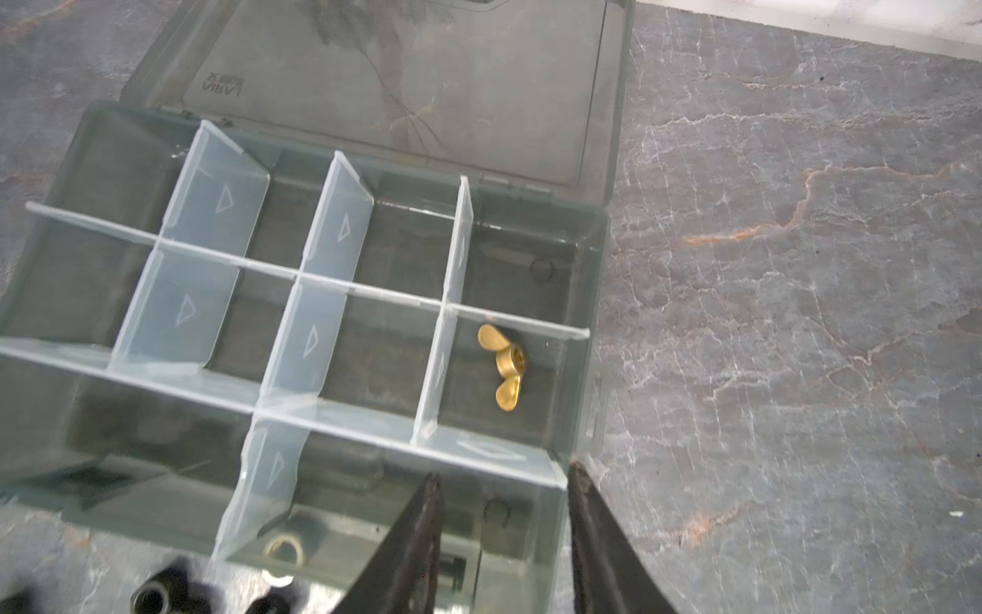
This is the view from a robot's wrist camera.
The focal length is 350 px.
### How far the fingers are from the brass wing nut? (Unit: metres) Leave out the unit.
0.110

